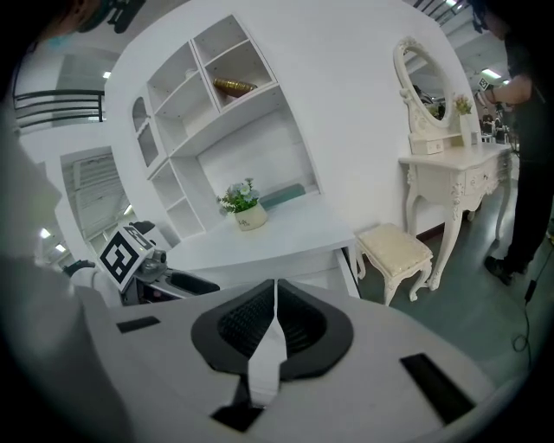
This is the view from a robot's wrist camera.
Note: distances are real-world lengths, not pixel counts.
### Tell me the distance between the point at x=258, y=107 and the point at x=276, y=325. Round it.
approx 85 centimetres

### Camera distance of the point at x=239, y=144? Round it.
Maybe 73 centimetres.

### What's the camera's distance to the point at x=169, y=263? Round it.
It's about 53 centimetres away.

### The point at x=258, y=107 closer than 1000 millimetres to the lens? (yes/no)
yes

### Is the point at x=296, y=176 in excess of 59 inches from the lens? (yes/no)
no

